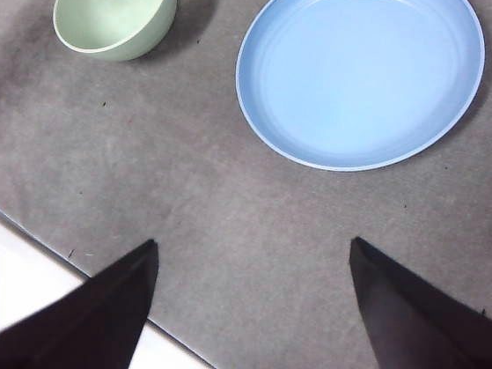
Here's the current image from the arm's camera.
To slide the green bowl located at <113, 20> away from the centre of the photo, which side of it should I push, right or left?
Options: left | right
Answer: right
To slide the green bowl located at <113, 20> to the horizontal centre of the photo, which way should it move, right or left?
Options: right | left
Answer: right
